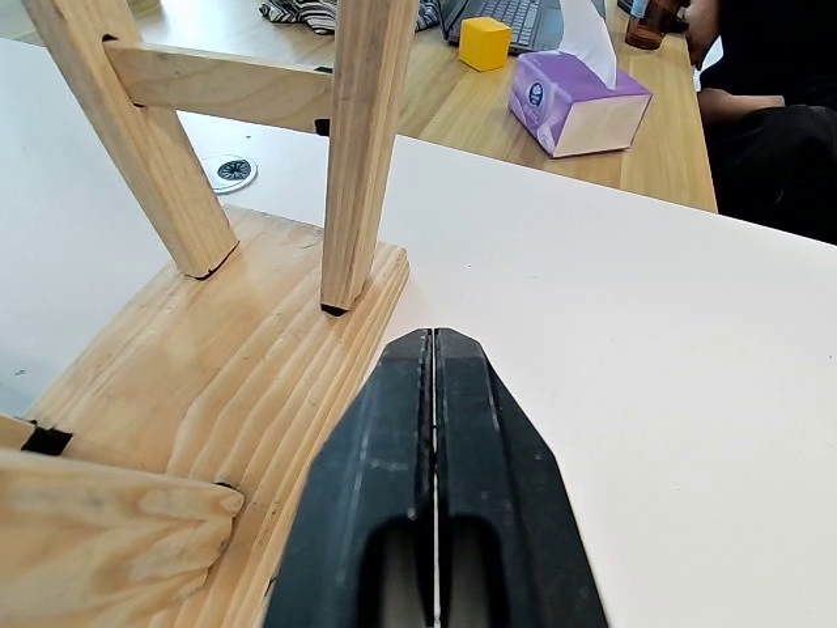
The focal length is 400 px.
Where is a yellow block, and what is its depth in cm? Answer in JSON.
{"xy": [484, 43], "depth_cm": 53.0}
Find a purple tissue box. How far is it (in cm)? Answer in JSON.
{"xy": [576, 105], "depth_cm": 38.2}
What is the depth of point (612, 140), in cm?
43.4
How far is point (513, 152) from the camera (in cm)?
42.5
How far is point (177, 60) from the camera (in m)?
0.15
